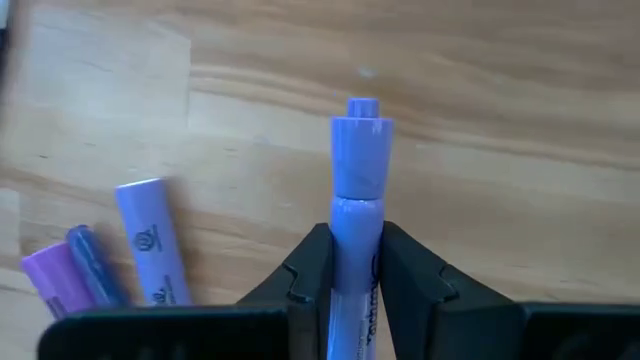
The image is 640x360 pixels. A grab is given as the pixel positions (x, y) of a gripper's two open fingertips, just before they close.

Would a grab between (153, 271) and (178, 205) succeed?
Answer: No

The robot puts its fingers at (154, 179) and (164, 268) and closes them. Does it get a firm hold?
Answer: No

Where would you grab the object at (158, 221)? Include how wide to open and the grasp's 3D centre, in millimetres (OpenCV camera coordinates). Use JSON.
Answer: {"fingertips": [[97, 209], [230, 255]], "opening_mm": 69, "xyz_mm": [-75, 23, 146]}

